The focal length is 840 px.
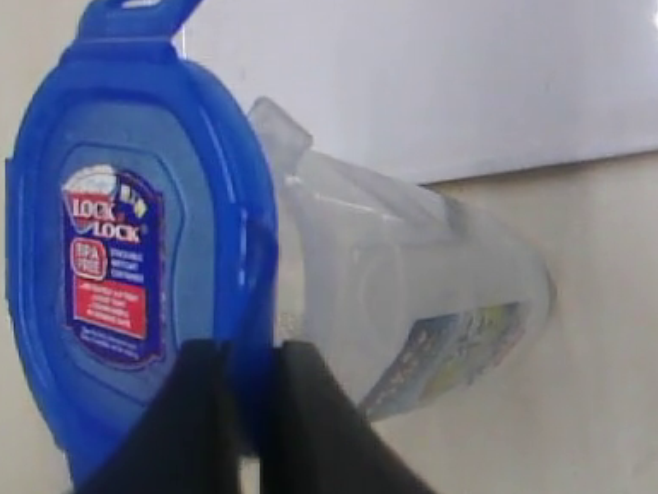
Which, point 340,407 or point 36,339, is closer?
point 340,407

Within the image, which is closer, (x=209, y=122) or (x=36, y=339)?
(x=209, y=122)

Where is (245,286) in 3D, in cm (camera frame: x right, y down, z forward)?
(-1.3, 0.6, 13.0)

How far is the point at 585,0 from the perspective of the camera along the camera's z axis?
297 millimetres

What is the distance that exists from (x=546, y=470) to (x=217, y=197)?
206 mm

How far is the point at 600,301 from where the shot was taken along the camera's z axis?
0.955 ft

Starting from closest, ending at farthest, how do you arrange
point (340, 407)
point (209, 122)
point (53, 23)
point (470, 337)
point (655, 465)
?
point (340, 407) → point (209, 122) → point (470, 337) → point (655, 465) → point (53, 23)

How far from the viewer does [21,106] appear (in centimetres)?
45.9

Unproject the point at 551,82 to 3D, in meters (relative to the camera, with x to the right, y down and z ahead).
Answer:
(0.078, -0.058, 0.302)

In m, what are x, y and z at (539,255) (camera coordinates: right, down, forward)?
(0.073, 0.003, 0.302)

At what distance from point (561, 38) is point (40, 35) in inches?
11.35

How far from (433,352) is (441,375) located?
23 mm

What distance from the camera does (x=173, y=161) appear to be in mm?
141

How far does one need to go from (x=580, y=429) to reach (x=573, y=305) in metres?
0.041

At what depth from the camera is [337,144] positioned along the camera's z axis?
13.66 inches

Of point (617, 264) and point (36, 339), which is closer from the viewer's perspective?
point (36, 339)

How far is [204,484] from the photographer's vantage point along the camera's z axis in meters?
0.080

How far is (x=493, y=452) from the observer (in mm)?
308

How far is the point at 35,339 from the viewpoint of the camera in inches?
7.09

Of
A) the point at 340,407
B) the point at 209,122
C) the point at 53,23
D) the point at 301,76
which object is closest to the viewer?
the point at 340,407

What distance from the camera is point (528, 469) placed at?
11.85 inches

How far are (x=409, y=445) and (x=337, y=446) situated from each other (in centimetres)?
24.2

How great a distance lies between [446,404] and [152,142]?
0.663 ft
